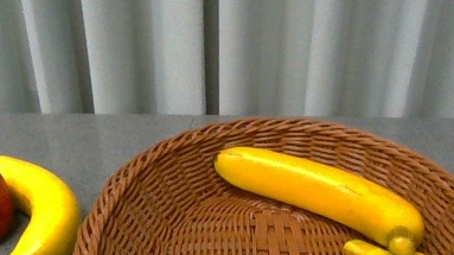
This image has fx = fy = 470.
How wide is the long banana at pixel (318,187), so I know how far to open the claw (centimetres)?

4.0

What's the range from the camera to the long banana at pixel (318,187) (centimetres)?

37.2

